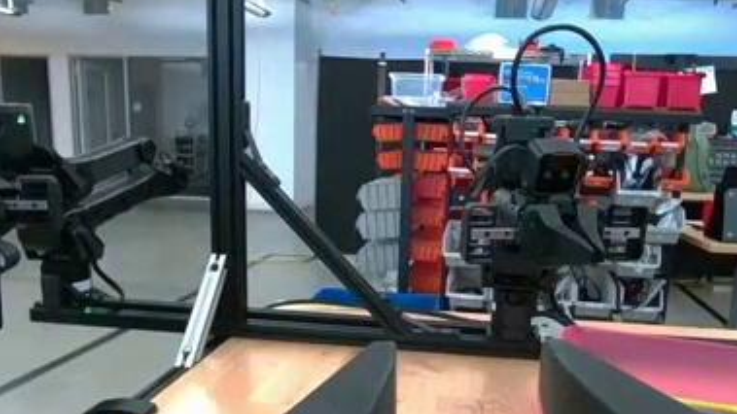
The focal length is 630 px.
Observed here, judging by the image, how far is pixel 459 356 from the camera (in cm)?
74.4

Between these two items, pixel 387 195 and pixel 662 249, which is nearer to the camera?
pixel 662 249

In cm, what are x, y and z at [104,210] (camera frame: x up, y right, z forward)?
(-0.7, -32.9, 81.2)

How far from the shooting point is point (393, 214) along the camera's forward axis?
8.929 ft

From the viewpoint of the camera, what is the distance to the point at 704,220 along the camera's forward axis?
2237 mm

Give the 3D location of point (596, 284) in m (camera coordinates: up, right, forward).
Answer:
(-0.289, 0.844, 2.278)

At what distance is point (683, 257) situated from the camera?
241.3 centimetres

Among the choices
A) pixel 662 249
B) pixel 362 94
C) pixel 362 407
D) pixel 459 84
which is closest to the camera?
pixel 362 407

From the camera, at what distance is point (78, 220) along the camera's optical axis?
0.789 metres

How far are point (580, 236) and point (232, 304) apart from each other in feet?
1.453

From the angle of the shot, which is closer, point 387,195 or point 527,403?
point 527,403

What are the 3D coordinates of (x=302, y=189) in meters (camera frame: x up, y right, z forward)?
(0.125, -0.500, 4.958)

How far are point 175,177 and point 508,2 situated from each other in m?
4.568

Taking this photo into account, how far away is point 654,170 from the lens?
2146mm

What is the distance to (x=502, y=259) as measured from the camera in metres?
0.715

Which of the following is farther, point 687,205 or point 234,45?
point 687,205

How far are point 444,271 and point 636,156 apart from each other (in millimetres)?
832

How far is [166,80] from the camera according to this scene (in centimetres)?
515.3

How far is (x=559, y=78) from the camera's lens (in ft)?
7.322

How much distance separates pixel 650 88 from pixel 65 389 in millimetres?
2409

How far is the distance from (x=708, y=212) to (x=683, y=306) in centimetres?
147.9

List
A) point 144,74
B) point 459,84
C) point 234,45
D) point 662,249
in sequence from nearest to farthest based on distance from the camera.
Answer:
point 234,45
point 662,249
point 459,84
point 144,74

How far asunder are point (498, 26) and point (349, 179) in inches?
71.09
